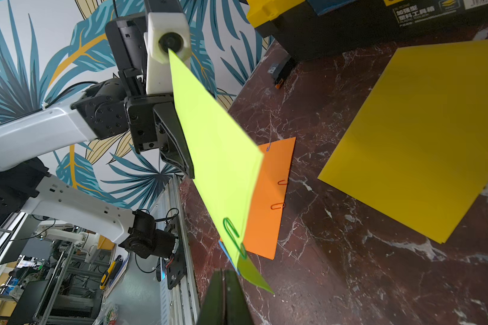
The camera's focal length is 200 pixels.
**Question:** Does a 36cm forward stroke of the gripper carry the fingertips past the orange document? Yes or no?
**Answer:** yes

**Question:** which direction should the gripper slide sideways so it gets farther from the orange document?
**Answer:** left

